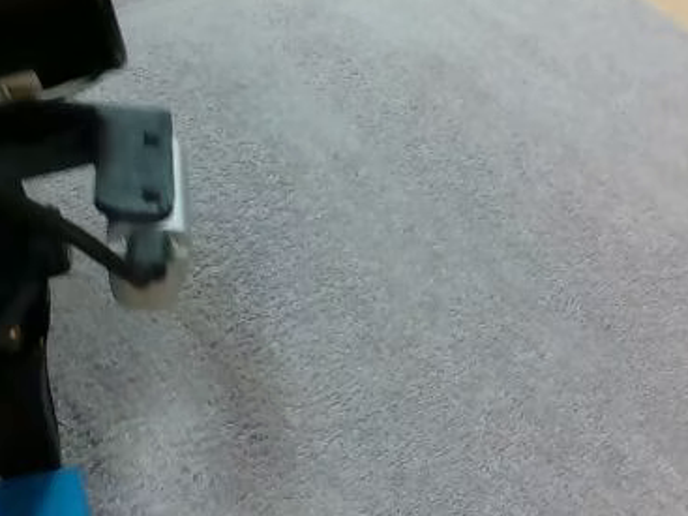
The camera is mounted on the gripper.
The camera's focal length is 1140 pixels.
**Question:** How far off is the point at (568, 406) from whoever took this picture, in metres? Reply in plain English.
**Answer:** The point at (568, 406) sits 0.503 metres from the camera.

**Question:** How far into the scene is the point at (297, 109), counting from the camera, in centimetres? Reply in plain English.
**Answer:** Along the camera's viewing axis, the point at (297, 109) is 65.3 centimetres out.

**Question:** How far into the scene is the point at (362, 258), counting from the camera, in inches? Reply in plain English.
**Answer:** Along the camera's viewing axis, the point at (362, 258) is 22.3 inches out.

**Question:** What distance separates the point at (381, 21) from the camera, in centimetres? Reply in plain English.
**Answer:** The range from the camera to the point at (381, 21) is 72.1 centimetres.

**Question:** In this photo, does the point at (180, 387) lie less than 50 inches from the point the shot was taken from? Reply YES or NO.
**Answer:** YES

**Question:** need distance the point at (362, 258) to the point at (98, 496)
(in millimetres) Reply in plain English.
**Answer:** The Euclidean distance from the point at (362, 258) to the point at (98, 496) measures 182 millimetres.

